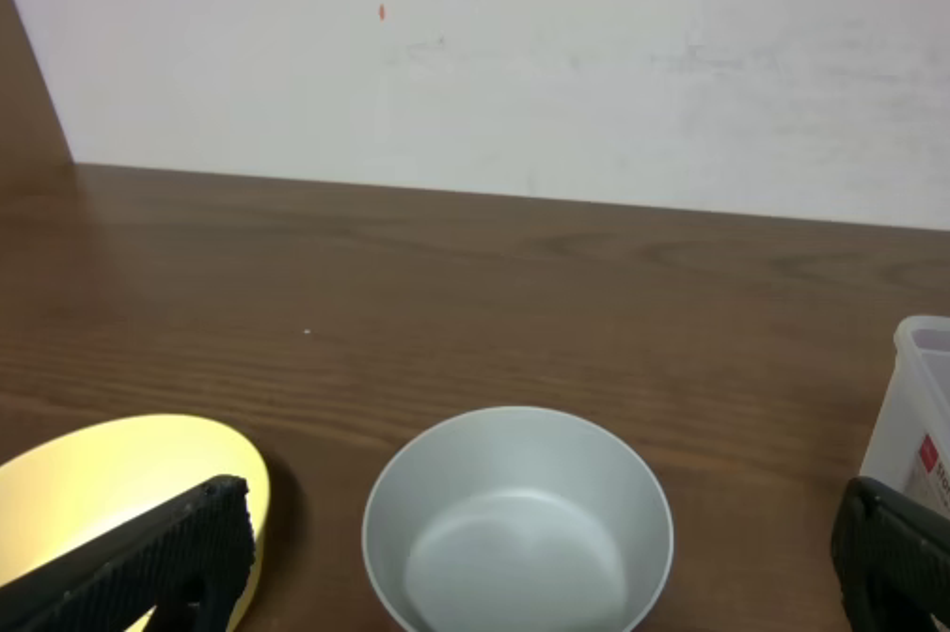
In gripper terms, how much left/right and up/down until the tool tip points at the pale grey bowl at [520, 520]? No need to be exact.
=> Left: 0.01 m; down: 0.15 m
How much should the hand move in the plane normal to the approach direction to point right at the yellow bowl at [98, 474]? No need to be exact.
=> Left: 0.19 m; down: 0.12 m
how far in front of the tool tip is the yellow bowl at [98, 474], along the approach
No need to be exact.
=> Around 0.13 m
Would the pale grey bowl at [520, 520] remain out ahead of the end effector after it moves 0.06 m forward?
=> Yes
